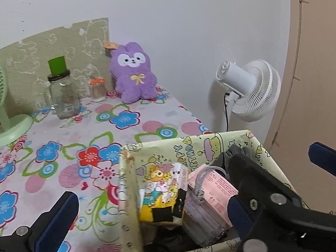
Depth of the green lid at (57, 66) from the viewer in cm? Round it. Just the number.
43
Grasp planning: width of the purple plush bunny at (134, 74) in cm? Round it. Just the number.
13
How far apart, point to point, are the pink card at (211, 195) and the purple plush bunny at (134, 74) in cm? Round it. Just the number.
44
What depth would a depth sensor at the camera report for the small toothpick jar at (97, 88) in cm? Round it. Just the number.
55
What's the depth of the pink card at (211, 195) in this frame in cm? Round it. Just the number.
21
